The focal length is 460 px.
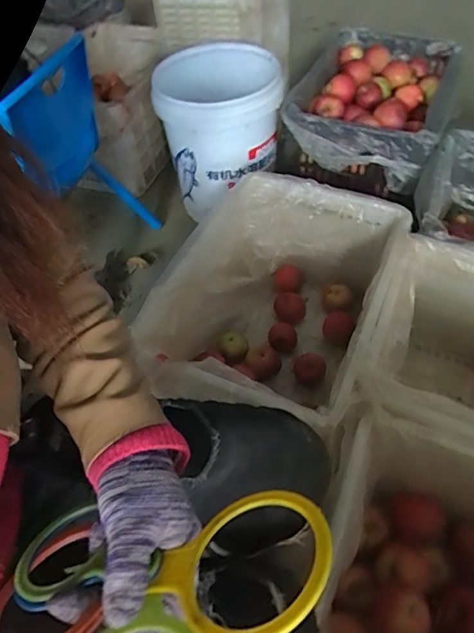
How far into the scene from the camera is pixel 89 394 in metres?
0.367

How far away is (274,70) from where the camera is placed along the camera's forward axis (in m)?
1.063

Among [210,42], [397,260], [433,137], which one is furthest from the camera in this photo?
[210,42]

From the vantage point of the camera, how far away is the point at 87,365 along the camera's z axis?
0.365 m

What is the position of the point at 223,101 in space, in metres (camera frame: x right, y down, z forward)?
(-0.030, -0.468, 1.003)

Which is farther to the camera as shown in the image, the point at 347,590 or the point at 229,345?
the point at 229,345

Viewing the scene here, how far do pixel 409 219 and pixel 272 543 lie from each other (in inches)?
25.16

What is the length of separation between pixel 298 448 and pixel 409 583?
1.155 feet

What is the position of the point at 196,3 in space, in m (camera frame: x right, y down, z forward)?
(-0.106, -0.823, 1.213)

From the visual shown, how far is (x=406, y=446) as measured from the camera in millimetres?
614

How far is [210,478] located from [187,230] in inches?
37.60

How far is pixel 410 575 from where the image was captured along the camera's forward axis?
2.033 ft

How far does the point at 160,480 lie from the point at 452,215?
938 mm

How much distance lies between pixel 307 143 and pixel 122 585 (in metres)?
1.019

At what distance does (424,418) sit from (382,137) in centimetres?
62.3

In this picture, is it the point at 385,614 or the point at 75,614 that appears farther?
the point at 385,614

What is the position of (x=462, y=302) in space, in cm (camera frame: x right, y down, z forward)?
(40.5, -2.5, 83.0)

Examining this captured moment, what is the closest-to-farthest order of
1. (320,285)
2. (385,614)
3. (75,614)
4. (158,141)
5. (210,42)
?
1. (75,614)
2. (385,614)
3. (320,285)
4. (210,42)
5. (158,141)

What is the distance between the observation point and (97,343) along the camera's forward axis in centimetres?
38.9

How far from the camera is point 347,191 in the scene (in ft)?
2.889

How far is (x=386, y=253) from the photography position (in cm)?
81.5

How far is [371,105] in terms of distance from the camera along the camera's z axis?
3.582ft

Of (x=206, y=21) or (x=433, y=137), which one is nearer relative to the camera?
(x=433, y=137)
